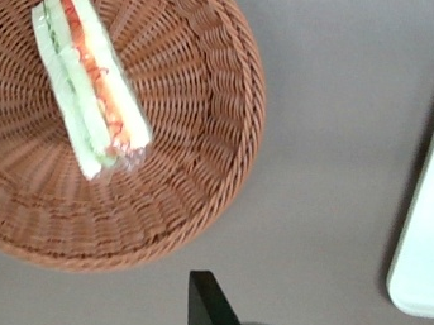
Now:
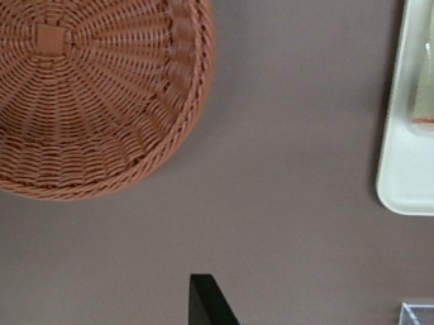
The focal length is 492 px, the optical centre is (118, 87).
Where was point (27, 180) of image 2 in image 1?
[32, 244]
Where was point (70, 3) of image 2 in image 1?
hidden
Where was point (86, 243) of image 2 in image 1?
[78, 312]
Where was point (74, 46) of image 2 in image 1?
hidden
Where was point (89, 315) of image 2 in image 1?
out of view
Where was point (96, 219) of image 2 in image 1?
[94, 288]
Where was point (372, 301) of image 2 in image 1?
out of view
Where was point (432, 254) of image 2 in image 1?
out of view
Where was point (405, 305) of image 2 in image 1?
out of view
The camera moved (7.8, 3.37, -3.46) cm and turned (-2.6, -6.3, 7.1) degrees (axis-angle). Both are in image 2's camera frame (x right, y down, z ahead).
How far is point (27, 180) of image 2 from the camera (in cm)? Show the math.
In image 1: (32, 244)
Lens distortion: small
Without the rotation = (32, 244) rotated by (2.6, 6.3, -7.1) degrees = (106, 224)
Disparity in x = 106 − 27 = 79 px
Pixels from centre = 106 − 118 = -12 px
Depth = (focal length × move right − pixels from centre × move ahead) ÷ disparity = (492 × 7.8 − (-12) × (-3.46)) ÷ 79 = (3837.6 − 41.52) ÷ 79 = 3796.08 ÷ 79 = 48.1 cm
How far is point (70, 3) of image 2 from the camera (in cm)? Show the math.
In image 1: hidden, so can't triangulate
Estimated depth ≈ 44.6 cm
